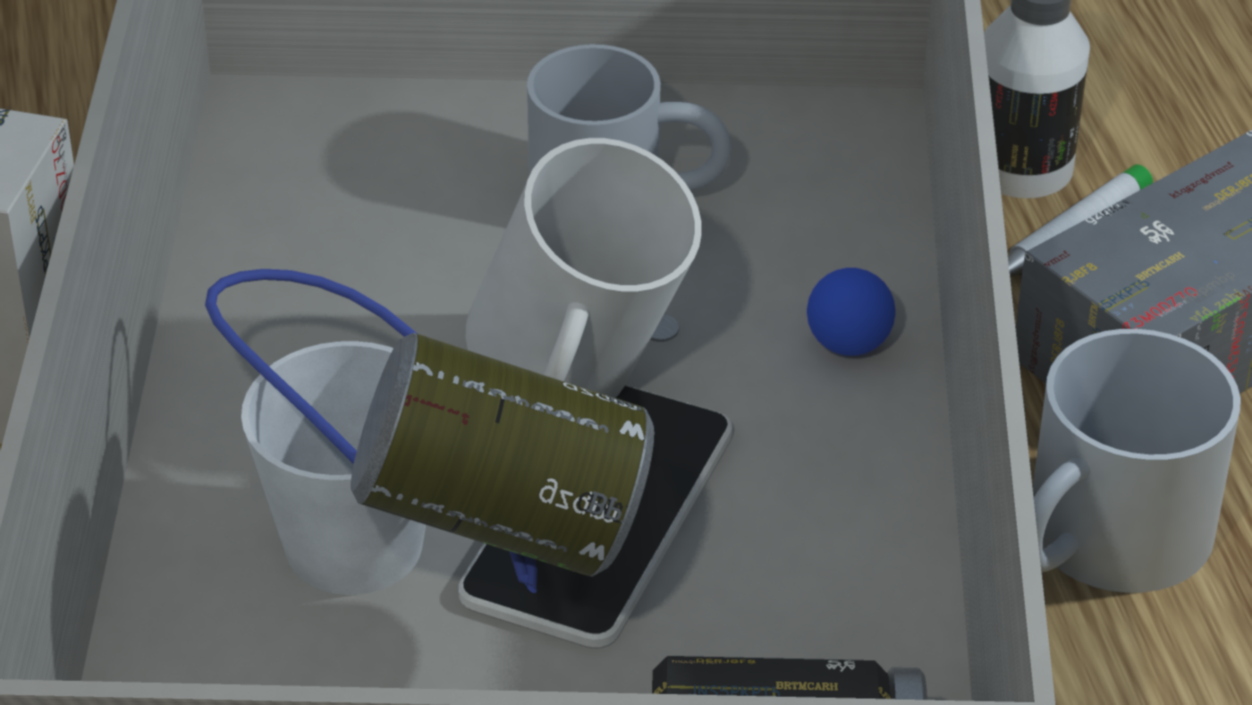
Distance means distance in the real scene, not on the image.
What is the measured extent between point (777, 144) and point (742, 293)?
4.81 inches

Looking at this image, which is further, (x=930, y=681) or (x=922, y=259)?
(x=922, y=259)

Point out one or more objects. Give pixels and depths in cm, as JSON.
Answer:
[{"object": "mug", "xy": [604, 238], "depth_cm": 142.2}]

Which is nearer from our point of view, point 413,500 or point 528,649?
point 413,500

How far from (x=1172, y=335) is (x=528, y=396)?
0.328 metres

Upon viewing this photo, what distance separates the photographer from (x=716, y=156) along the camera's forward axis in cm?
151.3

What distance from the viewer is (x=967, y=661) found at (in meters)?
1.316

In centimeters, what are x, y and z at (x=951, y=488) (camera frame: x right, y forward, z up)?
(15.1, 139.6, -6.3)

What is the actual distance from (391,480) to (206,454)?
221 millimetres

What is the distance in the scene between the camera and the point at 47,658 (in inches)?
48.55

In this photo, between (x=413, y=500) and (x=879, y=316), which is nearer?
(x=413, y=500)

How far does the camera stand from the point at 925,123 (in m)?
1.601

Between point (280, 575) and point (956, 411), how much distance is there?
32.0cm

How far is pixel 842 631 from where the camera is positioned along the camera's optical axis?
4.360 feet

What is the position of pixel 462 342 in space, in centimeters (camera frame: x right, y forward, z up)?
(-8.0, 147.0, 0.5)

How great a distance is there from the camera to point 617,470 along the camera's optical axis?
1.224 metres

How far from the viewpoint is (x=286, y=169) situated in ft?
5.147

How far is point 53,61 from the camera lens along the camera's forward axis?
64.68 inches
